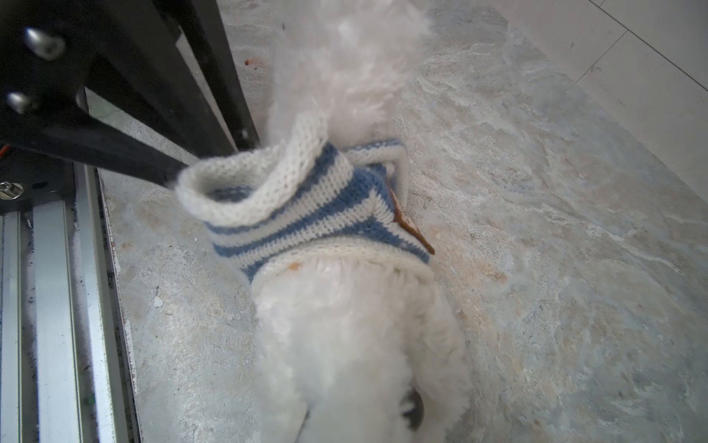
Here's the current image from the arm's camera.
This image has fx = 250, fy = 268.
At what distance from the camera does pixel 426,63 appear? (in m) Round it.
Answer:
0.39 metres
Can you measure pixel 533,336 to pixel 192,372? (in m) Round it.
Answer:
0.29 metres
Estimate the camera's range to pixel 192,372. (in m) Round it.
Answer:
0.18 metres
Camera distance of pixel 523,280? (in m) Round it.
Answer:
0.26 metres
